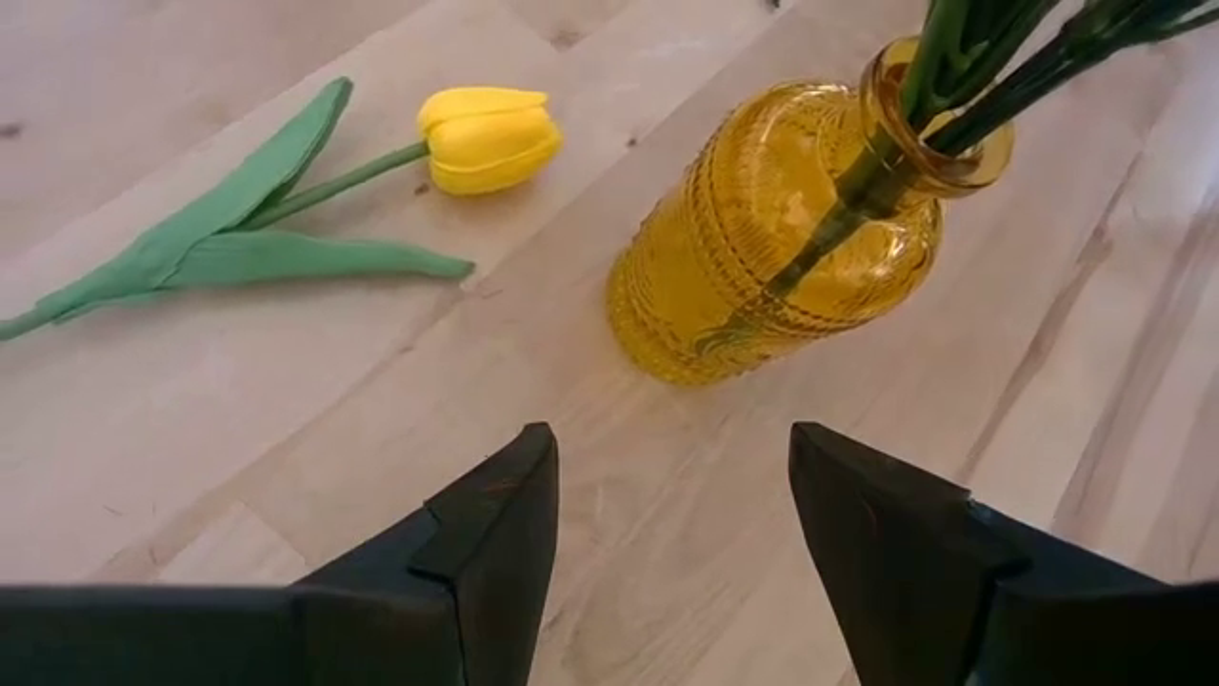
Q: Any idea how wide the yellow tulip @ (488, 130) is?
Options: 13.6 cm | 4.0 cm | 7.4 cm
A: 4.0 cm
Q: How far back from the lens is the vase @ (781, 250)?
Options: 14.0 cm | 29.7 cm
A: 14.0 cm
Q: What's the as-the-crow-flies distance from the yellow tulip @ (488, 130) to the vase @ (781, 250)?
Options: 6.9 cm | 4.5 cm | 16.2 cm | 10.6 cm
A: 10.6 cm
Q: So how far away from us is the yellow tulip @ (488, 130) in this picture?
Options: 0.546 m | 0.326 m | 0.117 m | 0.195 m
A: 0.195 m
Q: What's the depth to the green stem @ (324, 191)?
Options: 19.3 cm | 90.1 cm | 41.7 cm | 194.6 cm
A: 19.3 cm
